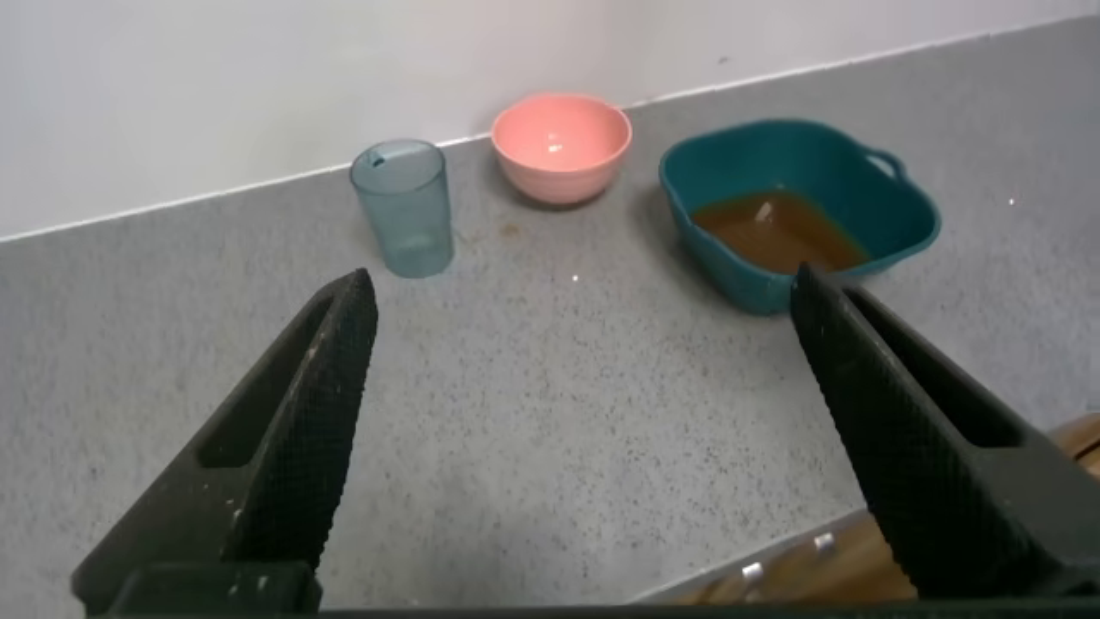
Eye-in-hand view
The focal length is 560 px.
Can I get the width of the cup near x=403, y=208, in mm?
76 mm
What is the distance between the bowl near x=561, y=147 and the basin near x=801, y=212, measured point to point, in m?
0.271 m
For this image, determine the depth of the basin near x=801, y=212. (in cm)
57.9 cm
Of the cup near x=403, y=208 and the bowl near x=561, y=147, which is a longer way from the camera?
the bowl
